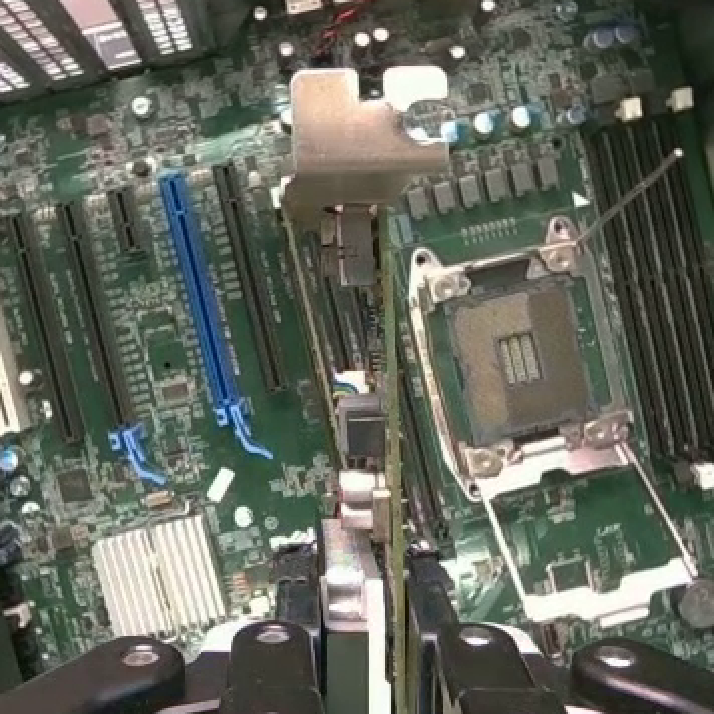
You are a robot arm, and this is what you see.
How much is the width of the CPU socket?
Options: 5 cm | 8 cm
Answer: 8 cm
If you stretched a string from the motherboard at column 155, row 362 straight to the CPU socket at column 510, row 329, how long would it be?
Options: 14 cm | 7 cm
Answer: 14 cm
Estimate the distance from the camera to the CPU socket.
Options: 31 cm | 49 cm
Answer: 31 cm
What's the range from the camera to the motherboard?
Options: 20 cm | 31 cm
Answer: 31 cm
